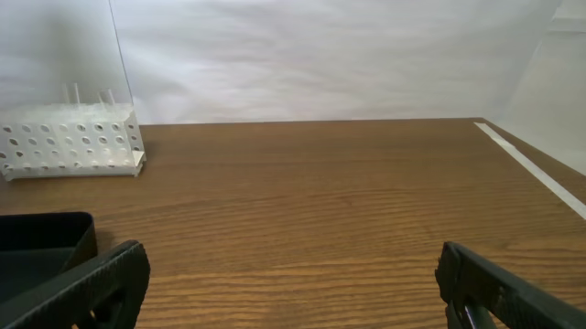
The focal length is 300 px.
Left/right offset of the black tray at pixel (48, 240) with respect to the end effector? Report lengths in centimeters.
Estimate: 26.8 centimeters to the left.
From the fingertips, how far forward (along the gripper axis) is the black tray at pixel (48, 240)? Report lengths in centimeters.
13.2 centimeters from the fingertips.
